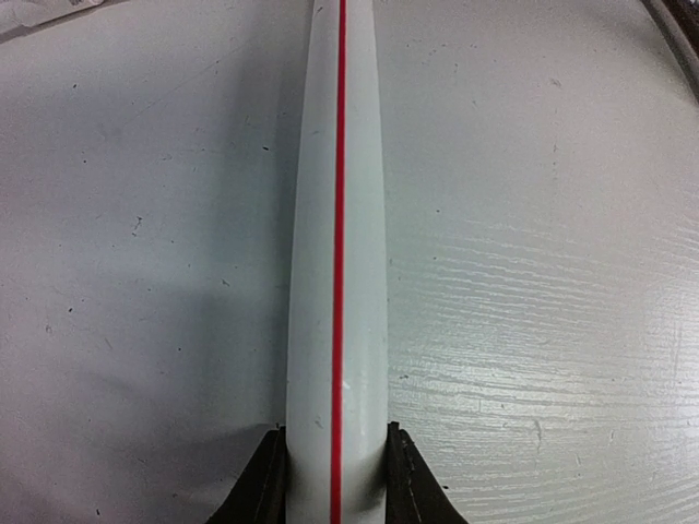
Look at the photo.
> For this image, determine the depth of point (465, 447).
[A] 3 cm
[B] 2 cm
[C] 6 cm
[D] 10 cm
D
> How far does point (194, 215) sit from point (153, 384)?
[A] 3 cm
[B] 6 cm
B
> How much distance separates the camera from point (554, 123)?
[A] 6 cm
[B] 3 cm
[C] 13 cm
C
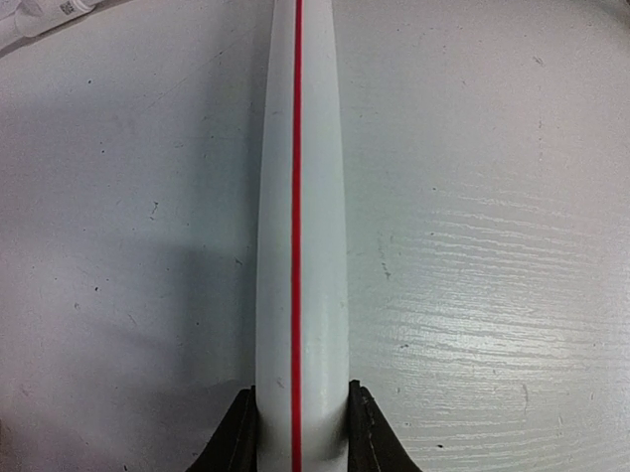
> For this image, determine the depth of point (143, 151).
[A] 8 cm
[B] 12 cm
[C] 5 cm
B
> How far does point (556, 78) sit from point (582, 279)?
[A] 14 cm
[B] 10 cm
B
> How much distance separates the camera from point (556, 78)?
[A] 12 cm
[B] 33 cm
[C] 7 cm
[D] 20 cm
A
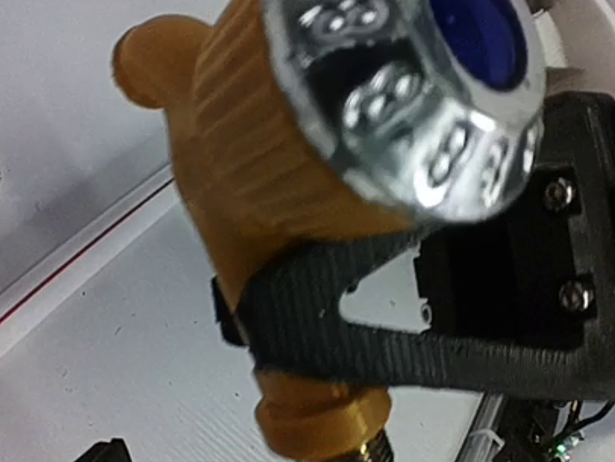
> For this image, determine the depth of point (485, 415).
[A] 109 cm
[B] 69 cm
[C] 43 cm
C
> How far does point (3, 49) sit from point (603, 32)?
[A] 38 cm
[B] 59 cm
A
> How much distance separates the camera from point (35, 165)?
[A] 31 cm
[B] 18 cm
A
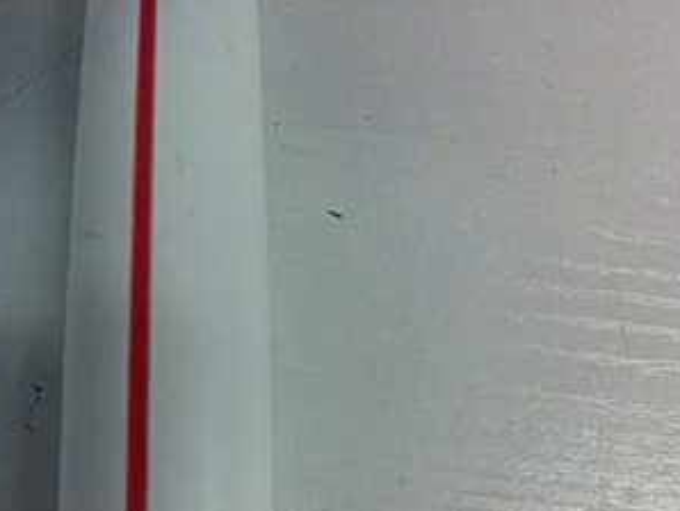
> For this image, determine the depth of point (170, 338).
[A] 34 cm
[B] 18 cm
[C] 9 cm
C
> How far does point (459, 491) sit from point (220, 215)?
[A] 5 cm
[B] 10 cm
A
> How much distance separates the camera from point (379, 12)?
[A] 12 cm
[B] 51 cm
[C] 25 cm
A
